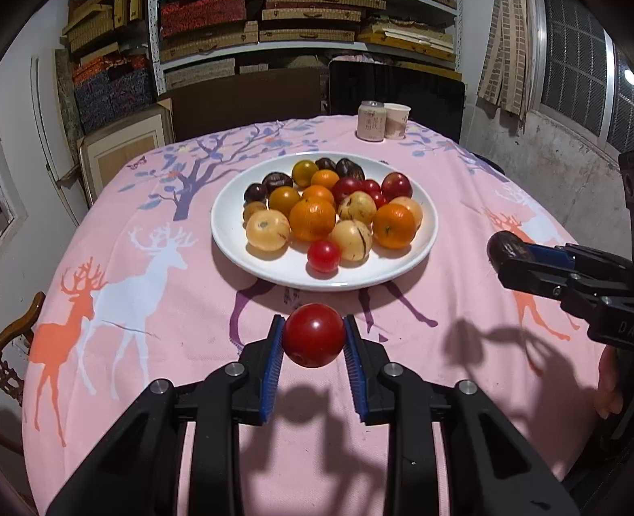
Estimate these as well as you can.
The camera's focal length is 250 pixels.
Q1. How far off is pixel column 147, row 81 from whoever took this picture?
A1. roughly 88 cm

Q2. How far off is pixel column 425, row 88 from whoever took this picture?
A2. roughly 119 cm

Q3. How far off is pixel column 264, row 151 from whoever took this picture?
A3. roughly 47 cm

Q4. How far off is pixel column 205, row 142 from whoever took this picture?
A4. roughly 53 cm

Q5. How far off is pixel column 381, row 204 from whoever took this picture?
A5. roughly 27 cm

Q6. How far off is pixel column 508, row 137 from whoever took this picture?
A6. roughly 111 cm

